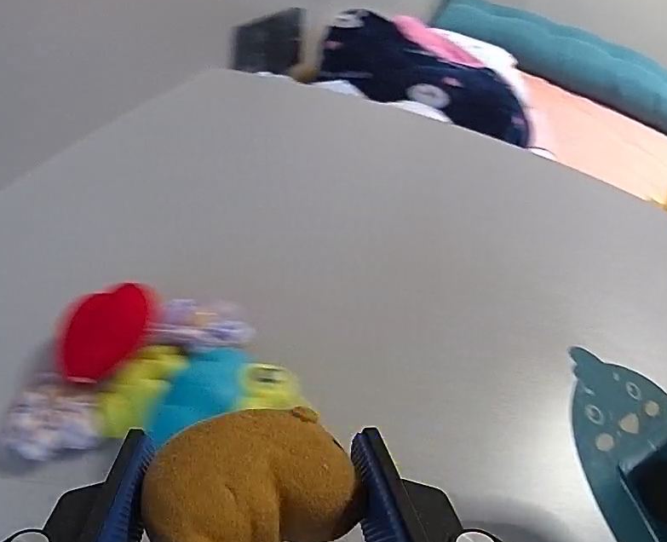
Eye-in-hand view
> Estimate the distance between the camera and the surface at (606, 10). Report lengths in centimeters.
232.0cm
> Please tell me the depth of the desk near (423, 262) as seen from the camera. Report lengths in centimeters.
30.6cm
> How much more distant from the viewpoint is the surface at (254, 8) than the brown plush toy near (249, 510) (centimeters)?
47.9cm
